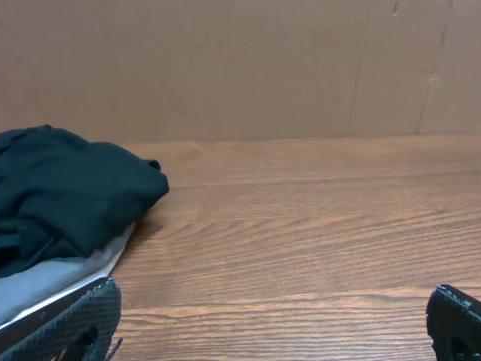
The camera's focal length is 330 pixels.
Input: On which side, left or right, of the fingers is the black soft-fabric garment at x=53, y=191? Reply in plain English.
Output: For the black soft-fabric garment at x=53, y=191, it's left.
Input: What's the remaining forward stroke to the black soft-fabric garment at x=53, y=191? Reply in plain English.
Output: 17.1 cm or so.
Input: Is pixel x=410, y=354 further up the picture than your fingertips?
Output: No.
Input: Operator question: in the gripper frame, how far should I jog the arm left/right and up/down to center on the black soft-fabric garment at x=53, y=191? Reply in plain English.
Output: Shift 18.9 cm left and 5.6 cm down.
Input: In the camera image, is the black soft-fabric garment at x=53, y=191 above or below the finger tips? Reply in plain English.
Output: In the camera image, the black soft-fabric garment at x=53, y=191 is above the finger tips.
